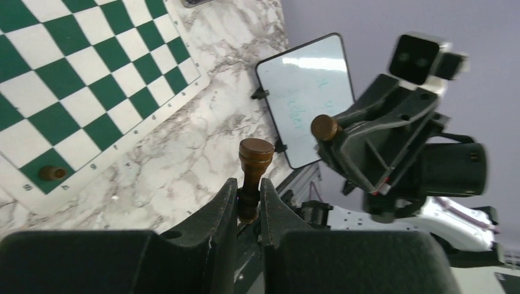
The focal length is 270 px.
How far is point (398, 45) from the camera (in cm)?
26.4
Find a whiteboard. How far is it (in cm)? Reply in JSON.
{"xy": [304, 78], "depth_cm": 62.2}
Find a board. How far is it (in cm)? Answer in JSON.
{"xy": [102, 73], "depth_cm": 33.7}
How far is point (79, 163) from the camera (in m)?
0.312
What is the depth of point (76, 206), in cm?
30.9
